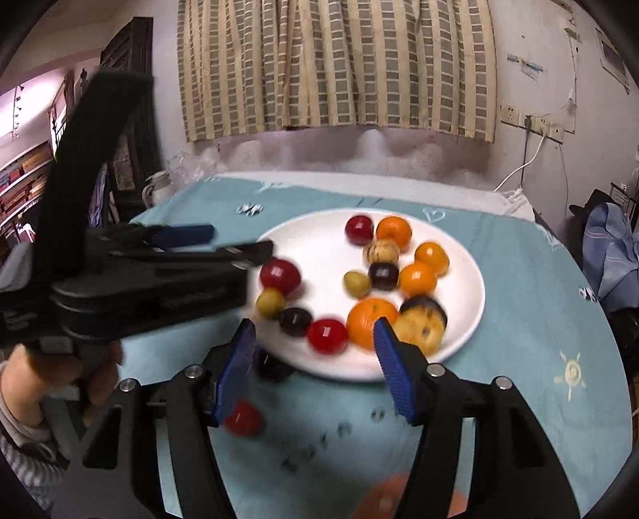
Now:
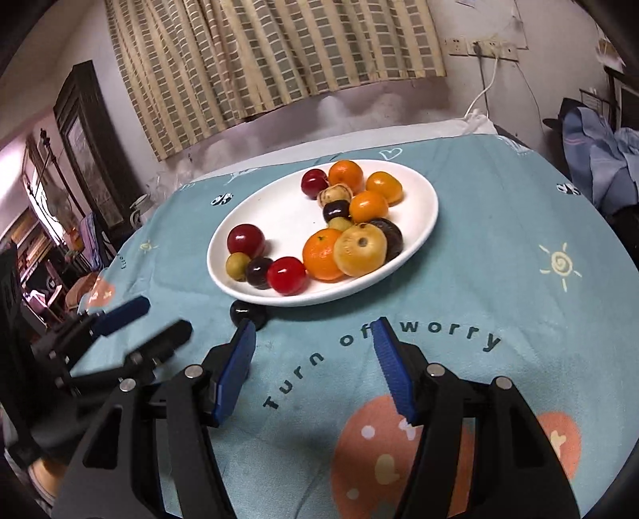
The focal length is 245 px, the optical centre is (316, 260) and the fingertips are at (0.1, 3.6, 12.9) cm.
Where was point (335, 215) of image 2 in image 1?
[382, 278]
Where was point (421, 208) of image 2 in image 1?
[468, 297]
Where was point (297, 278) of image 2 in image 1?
[338, 343]
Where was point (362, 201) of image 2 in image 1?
[414, 273]
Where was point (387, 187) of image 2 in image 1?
[436, 259]
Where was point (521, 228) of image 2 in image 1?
[547, 334]
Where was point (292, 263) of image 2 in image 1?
[337, 326]
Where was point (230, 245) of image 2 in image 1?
[264, 278]
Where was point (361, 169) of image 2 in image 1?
[411, 230]
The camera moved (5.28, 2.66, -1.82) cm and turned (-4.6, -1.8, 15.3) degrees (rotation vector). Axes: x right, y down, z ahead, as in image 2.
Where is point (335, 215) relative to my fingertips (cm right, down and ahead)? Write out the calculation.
In image 1: (382, 278)
Lens distortion: small
With the camera's turn undone = (382, 278) rotated by (4.6, 1.8, -15.3) degrees = (390, 239)
Disparity in x = 390 - 335 = 55 px
Pixels from centre = 390 - 316 = 74 px
Depth = (focal length * move right - pixels from centre * move ahead) / disparity = (245 * 5.28 - 74 * (-1.82)) / 55 = (1293.6 - (-134.68)) / 55 = 1428.28 / 55 = 26.0 cm
Right of the camera = (x - centre x) * depth / focal length = (335 - 316) * 26.0 / 245 = 2.0 cm
Down from the camera = (y - centre y) * depth / focal length = (215 - 260) * 26.0 / 245 = -4.8 cm
From the fingertips = (right, down, depth) - fingertips = (2.0, -4.8, 26.0) - (0.1, 3.6, 12.9) = (1.9, -8.4, 13.1) cm
If I closed now, would that point be between the fingertips? no
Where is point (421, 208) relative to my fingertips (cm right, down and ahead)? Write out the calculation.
In image 1: (468, 297)
Lens distortion: too large to triangulate
Estimated depth ~ 22.6 cm
Right of the camera ~ 10.5 cm
Down from the camera ~ -5.2 cm
From the fingertips = (right, down, depth) - fingertips = (10.5, -5.2, 22.6) - (0.1, 3.6, 12.9) = (10.4, -8.8, 9.7) cm
If I closed now, would that point be between the fingertips? no
